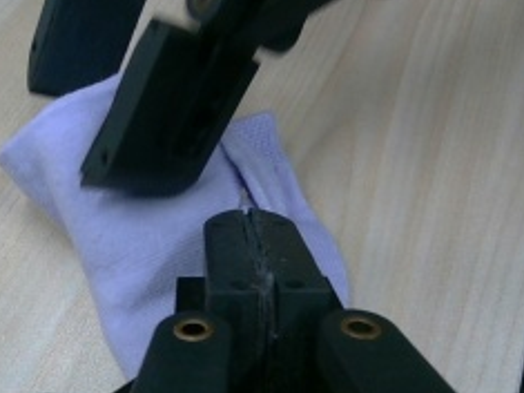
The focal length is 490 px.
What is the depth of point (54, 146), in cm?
12.2
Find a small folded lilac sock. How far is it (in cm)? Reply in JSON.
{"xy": [148, 226], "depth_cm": 11.5}
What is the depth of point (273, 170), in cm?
13.3
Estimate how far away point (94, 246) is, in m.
0.119
